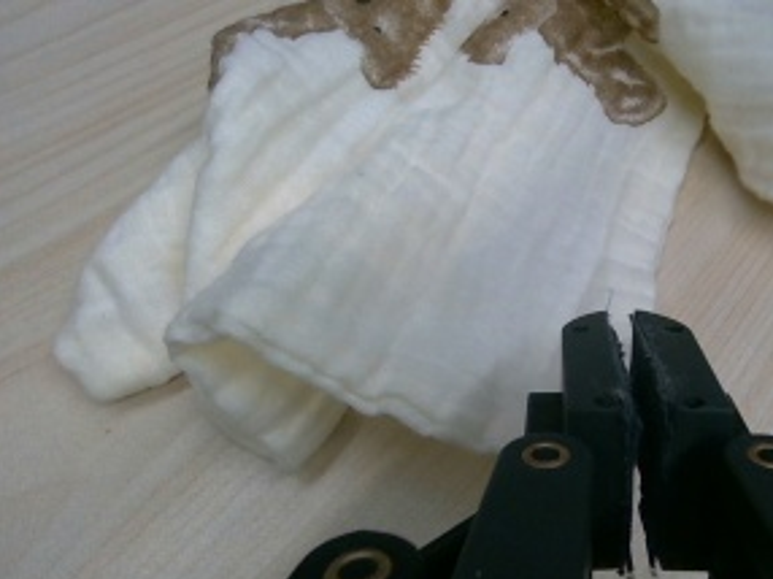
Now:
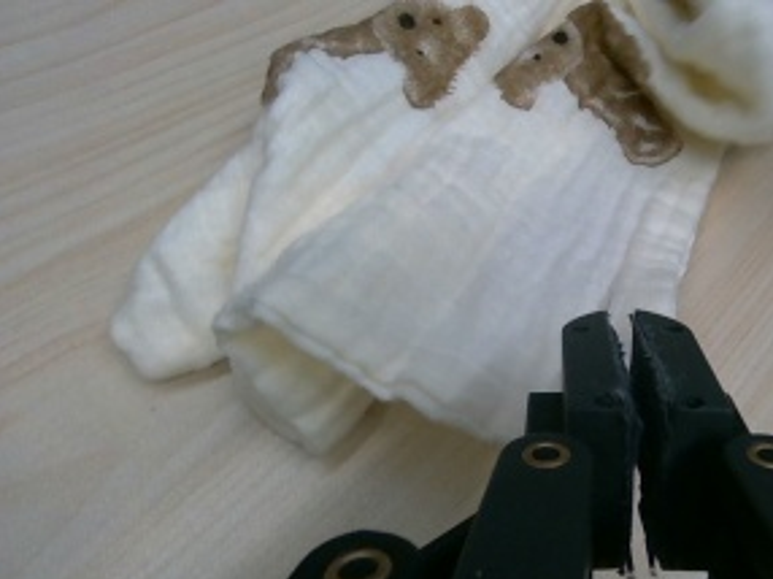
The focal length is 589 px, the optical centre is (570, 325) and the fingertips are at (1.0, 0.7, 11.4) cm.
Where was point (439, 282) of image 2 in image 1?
[412, 281]
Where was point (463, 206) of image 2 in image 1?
[431, 191]
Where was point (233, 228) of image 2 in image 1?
[181, 230]
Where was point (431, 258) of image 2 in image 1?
[401, 254]
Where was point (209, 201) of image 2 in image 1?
[155, 202]
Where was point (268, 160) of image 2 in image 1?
[213, 153]
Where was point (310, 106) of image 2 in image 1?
[256, 90]
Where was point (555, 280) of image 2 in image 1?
[534, 270]
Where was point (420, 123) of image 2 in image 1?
[382, 104]
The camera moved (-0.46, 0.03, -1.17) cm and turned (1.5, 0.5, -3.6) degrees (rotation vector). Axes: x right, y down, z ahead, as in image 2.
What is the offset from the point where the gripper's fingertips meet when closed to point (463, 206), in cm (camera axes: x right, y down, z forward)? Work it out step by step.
Same point in image 1: (431, 191)
Lens distortion: small
With the camera's turn undone = (431, 191) rotated by (-1.5, -0.5, 3.6) degrees = (435, 198)
Parallax in x = 435 − 463 = -28 px
Pixels from centre = 435 − 570 = -135 px
Depth = (focal length × move right − pixels from centre × move ahead) ÷ parallax = (589 × (-0.46) − (-135) × (-1.17)) ÷ (-28) = (-270.94 − 157.95) ÷ (-28) = -428.89 ÷ (-28) = 15.3 cm
Right of the camera = (x − centre x) × depth ÷ focal length = (463 − 570) × 15.3 ÷ 589 = -2.8 cm
Down from the camera = (y − centre y) × depth ÷ focal length = (206 − 325) × 15.3 ÷ 589 = -3.1 cm
From the fingertips = (right, down, depth) − fingertips = (-2.8, -3.1, 15.3) − (1.0, 0.7, 11.4) = (-3.8, -3.8, 3.9) cm
Between the fingers? no
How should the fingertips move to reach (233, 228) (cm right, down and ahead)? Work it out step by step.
Same point in image 1: (181, 230)
Lens distortion: small
With the camera's turn undone = (181, 230) rotated by (-1.5, -0.5, 3.6) degrees = (182, 221)
Parallax in x = 182 − 233 = -51 px
Pixels from centre = 182 − 570 = -388 px
Depth = (focal length × move right − pixels from centre × move ahead) ÷ parallax = (589 × (-0.46) − (-388) × (-1.17)) ÷ (-51) = (-270.94 − 453.96) ÷ (-51) = -724.9 ÷ (-51) = 14.2 cm
Right of the camera = (x − centre x) × depth ÷ focal length = (233 − 570) × 14.2 ÷ 589 = -8.1 cm
Down from the camera = (y − centre y) × depth ÷ focal length = (228 − 325) × 14.2 ÷ 589 = -2.3 cm
From the fingertips = (right, down, depth) − fingertips = (-8.1, -2.3, 14.2) − (1.0, 0.7, 11.4) = (-9.1, -3.0, 2.8) cm
Between the fingers? no
